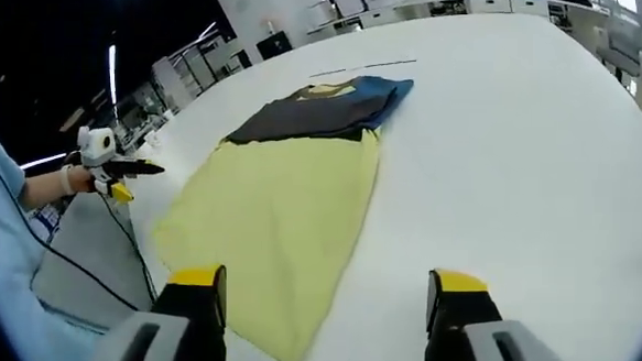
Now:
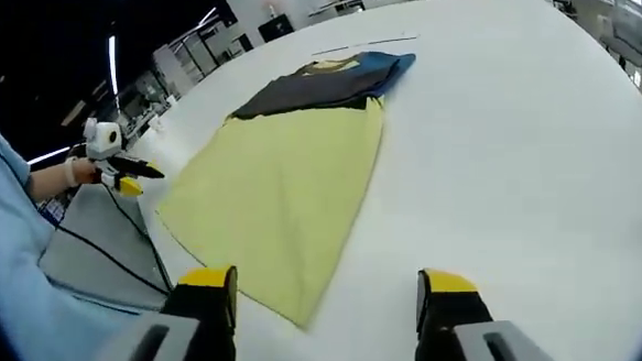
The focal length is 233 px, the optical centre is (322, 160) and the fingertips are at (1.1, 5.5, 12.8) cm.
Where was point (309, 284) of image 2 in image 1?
[301, 327]
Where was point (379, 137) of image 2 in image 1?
[374, 172]
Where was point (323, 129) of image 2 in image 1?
[316, 161]
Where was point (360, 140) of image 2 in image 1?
[355, 175]
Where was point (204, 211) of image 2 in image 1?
[196, 240]
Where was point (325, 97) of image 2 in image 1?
[320, 126]
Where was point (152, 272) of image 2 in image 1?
[141, 296]
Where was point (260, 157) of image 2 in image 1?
[252, 188]
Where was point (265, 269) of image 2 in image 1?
[258, 304]
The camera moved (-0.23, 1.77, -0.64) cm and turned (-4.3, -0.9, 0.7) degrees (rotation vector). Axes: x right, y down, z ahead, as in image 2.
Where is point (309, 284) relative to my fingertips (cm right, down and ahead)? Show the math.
Match in image 1: (301, 327)
Lens distortion: too large to triangulate
Depth ~ 14.0 cm
Right of the camera ~ -0.9 cm
Down from the camera ~ 8.3 cm
From the fingertips = (right, down, depth) - fingertips = (-0.9, 8.3, 14.0) - (1.1, 5.5, 12.8) = (-2.0, 2.8, 1.2) cm
If I closed now, would that point be between the fingertips? no
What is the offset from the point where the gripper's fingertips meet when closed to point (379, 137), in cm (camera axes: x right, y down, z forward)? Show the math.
Match in image 1: (374, 172)
Lens distortion: too large to triangulate
Depth ~ 22.0 cm
Right of the camera ~ 5.5 cm
Down from the camera ~ -2.3 cm
From the fingertips = (right, down, depth) - fingertips = (5.5, -2.3, 22.0) - (1.1, 5.5, 12.8) = (4.4, -7.8, 9.2) cm
If I closed now, would that point be between the fingertips? no
